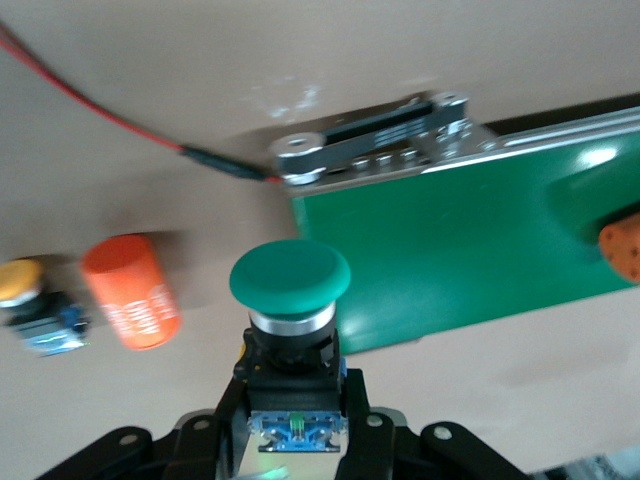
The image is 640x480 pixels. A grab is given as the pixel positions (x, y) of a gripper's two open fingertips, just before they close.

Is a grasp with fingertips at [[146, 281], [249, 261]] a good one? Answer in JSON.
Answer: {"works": false, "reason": "finger_hits_object"}

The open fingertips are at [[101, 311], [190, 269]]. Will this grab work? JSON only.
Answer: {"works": true}

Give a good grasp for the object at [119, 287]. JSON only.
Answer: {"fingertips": [[93, 296], [188, 273]]}

